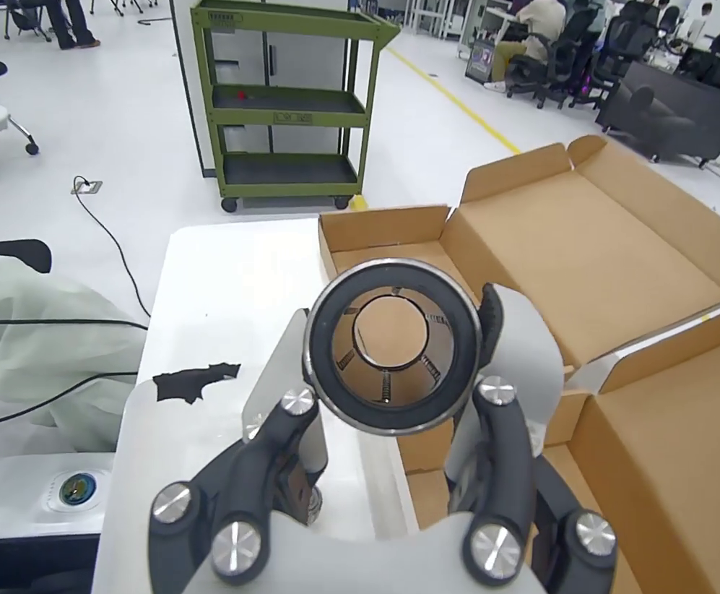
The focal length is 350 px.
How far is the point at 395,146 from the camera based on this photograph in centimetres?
214.0

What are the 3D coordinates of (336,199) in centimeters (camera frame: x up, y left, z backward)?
(45.5, 11.5, -165.2)

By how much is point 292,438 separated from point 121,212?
5.958 ft

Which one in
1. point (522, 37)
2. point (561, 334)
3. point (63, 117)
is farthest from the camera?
point (522, 37)

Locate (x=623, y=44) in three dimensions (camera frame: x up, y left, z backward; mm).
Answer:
(2227, -2295, -2766)

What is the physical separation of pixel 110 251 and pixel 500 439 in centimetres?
163.8

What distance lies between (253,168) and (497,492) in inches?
69.06

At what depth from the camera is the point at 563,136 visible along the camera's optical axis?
2594mm

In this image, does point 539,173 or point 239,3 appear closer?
point 539,173

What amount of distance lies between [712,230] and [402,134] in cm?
216.8

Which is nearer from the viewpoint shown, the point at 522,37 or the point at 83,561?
the point at 83,561

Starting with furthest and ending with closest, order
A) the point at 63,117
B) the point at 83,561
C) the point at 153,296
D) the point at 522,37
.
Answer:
the point at 522,37, the point at 63,117, the point at 153,296, the point at 83,561

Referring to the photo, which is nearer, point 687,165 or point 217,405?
point 217,405

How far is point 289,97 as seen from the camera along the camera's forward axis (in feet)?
4.73

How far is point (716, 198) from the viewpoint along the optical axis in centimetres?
221.4

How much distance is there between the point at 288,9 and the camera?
130.7 centimetres

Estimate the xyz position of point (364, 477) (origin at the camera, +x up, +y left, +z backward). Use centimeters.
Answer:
(-16.8, -0.2, -31.3)

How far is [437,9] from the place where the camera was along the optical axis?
14.235 feet

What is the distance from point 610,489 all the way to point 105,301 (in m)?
0.73

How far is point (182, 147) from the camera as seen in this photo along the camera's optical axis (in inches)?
78.41

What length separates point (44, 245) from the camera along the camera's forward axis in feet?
2.61

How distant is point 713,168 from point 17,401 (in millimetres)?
4287

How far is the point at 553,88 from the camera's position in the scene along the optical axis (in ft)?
10.35
